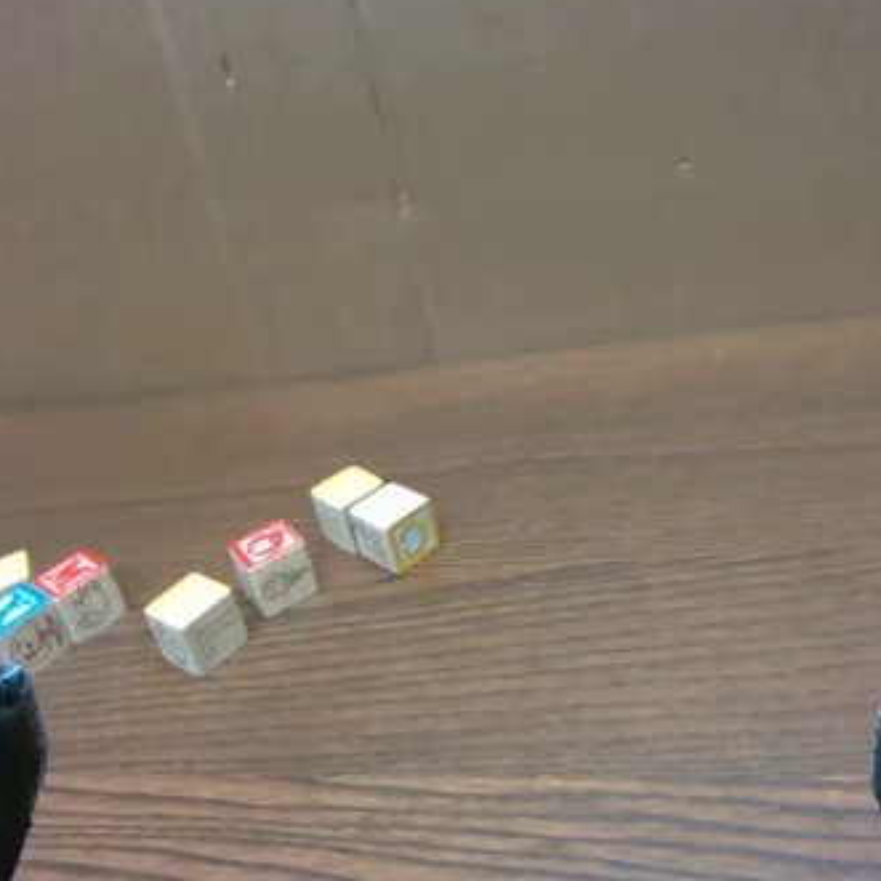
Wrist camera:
Q: What distance along the pointing axis separates the jaws from the red-edged block at (78, 584)?
A: 27.6 centimeters.
Q: Horizontal alignment with the red-edged block at (78, 584) requires moving which way, left or right?
A: Left.
